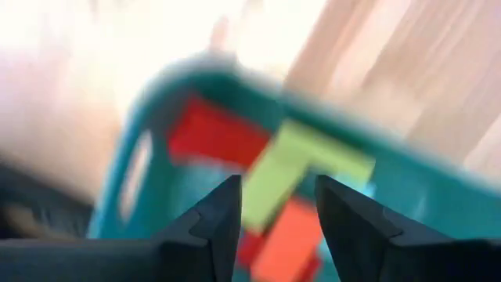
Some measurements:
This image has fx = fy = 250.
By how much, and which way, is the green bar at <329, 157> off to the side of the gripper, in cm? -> 3.9 centimetres to the right
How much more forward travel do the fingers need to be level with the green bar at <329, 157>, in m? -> 0.055 metres
